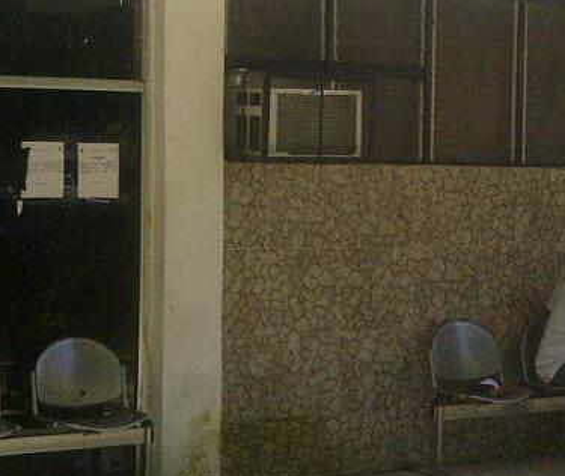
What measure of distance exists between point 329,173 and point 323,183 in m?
0.07

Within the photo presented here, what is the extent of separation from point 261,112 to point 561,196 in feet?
7.53

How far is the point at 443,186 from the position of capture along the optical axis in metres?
8.98

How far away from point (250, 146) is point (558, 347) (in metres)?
2.29

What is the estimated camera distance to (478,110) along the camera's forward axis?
30.1 feet

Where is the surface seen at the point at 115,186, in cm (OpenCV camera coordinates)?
(-91, -29, 809)

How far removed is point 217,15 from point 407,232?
1790mm

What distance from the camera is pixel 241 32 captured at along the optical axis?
27.4 ft

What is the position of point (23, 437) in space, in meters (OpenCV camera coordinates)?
(-1.29, 0.99, 7.50)

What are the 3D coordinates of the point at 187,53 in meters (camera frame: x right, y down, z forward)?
(-0.52, -1.01, 8.03)

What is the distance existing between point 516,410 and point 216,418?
1802 millimetres

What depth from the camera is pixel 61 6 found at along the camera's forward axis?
310 inches

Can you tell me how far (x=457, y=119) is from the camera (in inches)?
359

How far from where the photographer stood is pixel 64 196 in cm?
796

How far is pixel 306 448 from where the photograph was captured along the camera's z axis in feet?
28.2

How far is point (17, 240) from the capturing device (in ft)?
25.7

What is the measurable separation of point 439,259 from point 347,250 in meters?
0.68

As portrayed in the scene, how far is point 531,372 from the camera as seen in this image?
9.33m
